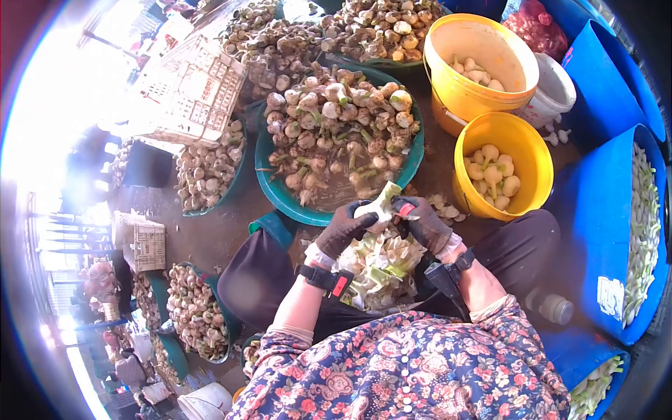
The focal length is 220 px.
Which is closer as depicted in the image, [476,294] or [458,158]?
[476,294]

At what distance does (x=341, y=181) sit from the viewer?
661 millimetres

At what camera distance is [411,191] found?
0.677 m

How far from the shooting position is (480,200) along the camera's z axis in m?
0.409

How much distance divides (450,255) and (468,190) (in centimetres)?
17.5

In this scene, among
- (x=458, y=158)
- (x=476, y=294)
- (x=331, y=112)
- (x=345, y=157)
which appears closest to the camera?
(x=476, y=294)

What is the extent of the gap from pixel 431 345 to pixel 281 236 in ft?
1.627

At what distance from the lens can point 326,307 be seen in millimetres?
397

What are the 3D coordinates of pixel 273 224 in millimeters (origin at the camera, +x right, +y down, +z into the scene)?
(-227, 25, 604)

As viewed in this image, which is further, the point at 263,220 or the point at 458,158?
the point at 263,220

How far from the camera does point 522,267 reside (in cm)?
30.4

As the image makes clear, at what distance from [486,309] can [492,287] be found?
4.0cm

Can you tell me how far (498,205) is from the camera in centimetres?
56.8

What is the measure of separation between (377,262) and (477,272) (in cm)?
25.9

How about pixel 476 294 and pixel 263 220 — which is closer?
pixel 476 294

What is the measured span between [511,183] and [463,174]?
0.801 feet

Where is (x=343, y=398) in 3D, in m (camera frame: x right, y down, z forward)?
(-0.009, 0.190, 0.166)

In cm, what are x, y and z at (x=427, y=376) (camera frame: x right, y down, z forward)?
(7.8, 16.5, 16.6)

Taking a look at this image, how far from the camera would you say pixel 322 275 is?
0.377 m

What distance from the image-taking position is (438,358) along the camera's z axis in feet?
0.617

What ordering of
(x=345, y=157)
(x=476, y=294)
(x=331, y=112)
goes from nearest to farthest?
(x=476, y=294)
(x=331, y=112)
(x=345, y=157)

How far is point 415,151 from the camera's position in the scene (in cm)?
56.1

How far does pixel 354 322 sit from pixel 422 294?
286 mm
